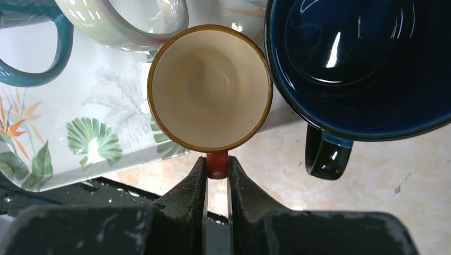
[request] If this photo were printed mirror-reversed across a two-page spread, which page would the leaf-print tray @ x=80, y=132 be on, left or right?
[A] right
[B] left
[reply] A
[request] In a y-up frame laid over the photo, is the y component of the offset vector from the mug @ x=210, y=83 toward the orange handle @ x=216, y=159 positive or negative?
[A] negative
[B] positive
[reply] A
[request] For a loop over y counting down from height-1 in top-left-origin pixel coordinates, which is reached first, the orange handle @ x=216, y=159 or the mug @ x=210, y=83?
[A] the orange handle
[B] the mug
[reply] A
[request] If the leaf-print tray @ x=80, y=132 were pushed to the left in the image, would it end up nearer the photo's centre?
[A] no
[B] yes
[reply] A
